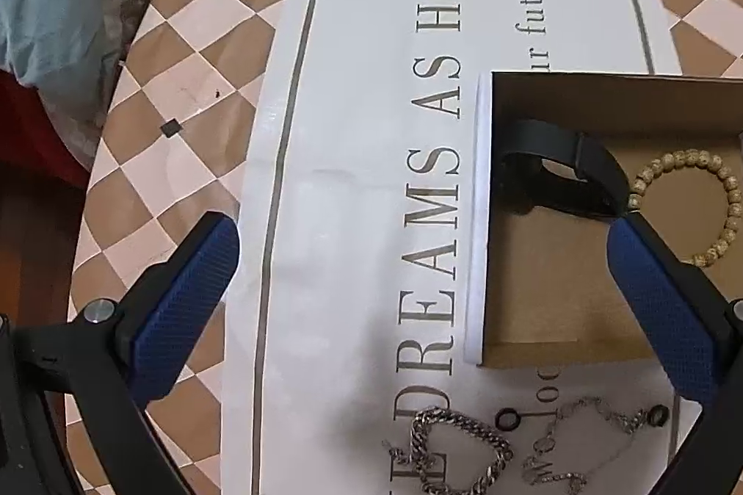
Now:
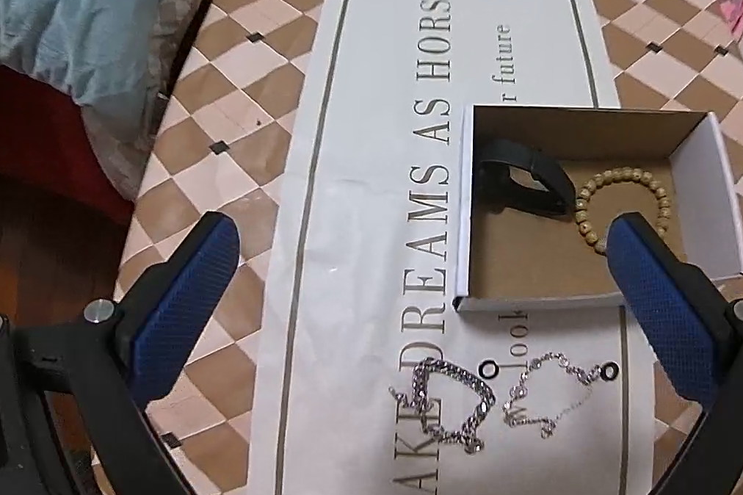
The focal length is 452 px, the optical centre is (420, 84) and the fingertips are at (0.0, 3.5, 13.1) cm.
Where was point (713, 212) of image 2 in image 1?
out of view
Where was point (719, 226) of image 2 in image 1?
out of view
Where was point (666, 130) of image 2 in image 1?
[741, 103]
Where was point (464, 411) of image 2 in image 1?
[475, 468]
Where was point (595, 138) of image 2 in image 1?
[651, 113]
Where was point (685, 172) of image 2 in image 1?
out of view
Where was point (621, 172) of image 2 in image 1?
[684, 156]
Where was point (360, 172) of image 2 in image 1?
[342, 160]
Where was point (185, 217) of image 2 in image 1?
[135, 215]
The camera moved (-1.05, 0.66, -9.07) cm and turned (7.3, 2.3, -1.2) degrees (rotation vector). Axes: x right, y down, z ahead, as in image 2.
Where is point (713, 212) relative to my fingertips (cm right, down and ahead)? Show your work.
Same point in image 1: out of view, so can't triangulate
Depth ≈ 25.3 cm
Right of the camera ≈ 20.1 cm
Down from the camera ≈ 8.8 cm
From the fingertips = (right, down, depth) − fingertips = (20.1, 8.8, 25.3) − (0.0, 3.5, 13.1) = (20.1, 5.3, 12.2) cm
Would the fingertips close on that exact spot? no
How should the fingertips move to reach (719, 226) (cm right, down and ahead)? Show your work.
Same point in image 1: out of view, so can't triangulate
Depth ≈ 24.3 cm
Right of the camera ≈ 20.0 cm
Down from the camera ≈ 9.5 cm
From the fingertips = (right, down, depth) − fingertips = (20.0, 9.5, 24.3) − (0.0, 3.5, 13.1) = (20.0, 6.0, 11.2) cm
Would the fingertips close on that exact spot? no
